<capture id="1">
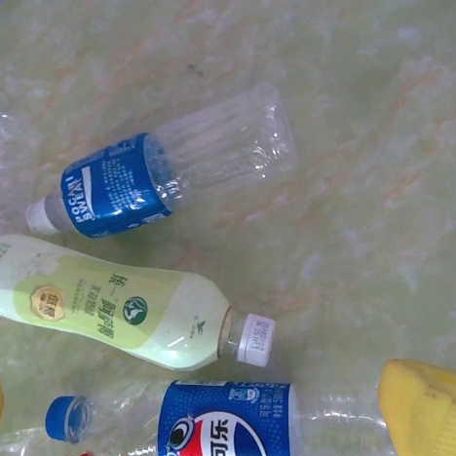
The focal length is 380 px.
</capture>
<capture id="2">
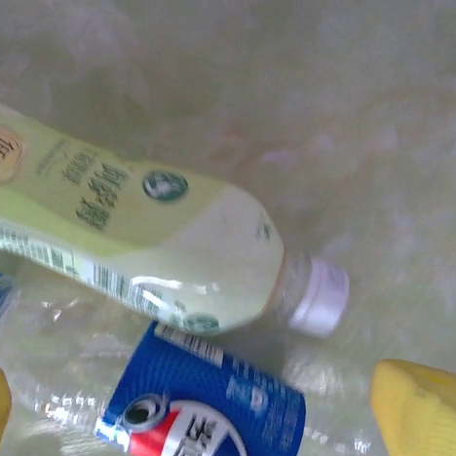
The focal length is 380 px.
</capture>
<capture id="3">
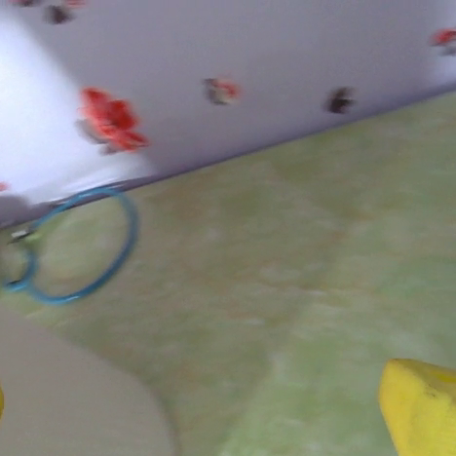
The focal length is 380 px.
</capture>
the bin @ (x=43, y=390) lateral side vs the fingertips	left
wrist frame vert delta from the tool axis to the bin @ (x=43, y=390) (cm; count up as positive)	-12.4
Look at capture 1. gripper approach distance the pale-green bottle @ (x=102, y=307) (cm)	13.3
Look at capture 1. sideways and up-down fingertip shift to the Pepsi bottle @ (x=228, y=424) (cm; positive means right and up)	2.4, -11.4
